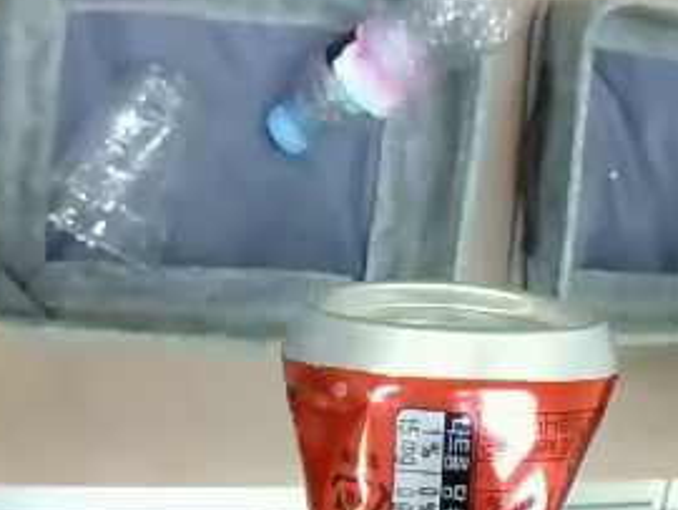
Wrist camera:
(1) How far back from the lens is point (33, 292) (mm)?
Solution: ~543 millimeters.
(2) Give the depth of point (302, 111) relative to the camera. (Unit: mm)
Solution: ~547 millimeters.
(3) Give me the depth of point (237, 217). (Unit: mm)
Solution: ~577 millimeters.
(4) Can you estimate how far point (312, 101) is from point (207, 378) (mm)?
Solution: ~195 millimeters.
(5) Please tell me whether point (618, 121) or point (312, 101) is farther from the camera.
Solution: Point (618, 121).
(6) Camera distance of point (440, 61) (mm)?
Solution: ~492 millimeters.
